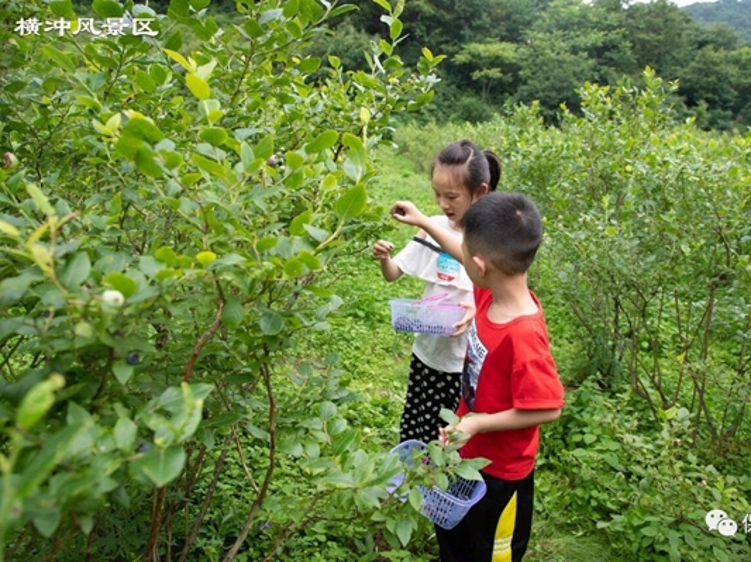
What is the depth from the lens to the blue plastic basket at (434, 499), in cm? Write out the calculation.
Edge pixels: (390, 450), (475, 504)
True size across the line of sight: about 25.3 cm
Size in pixels = sqrt((475 - 390)^2 + (504 - 450)^2) = 101 px
Focal length: about 660 px
Depth = focal length * true size / size in pixels = 660 * 25.3 / 101 = 165.3 cm
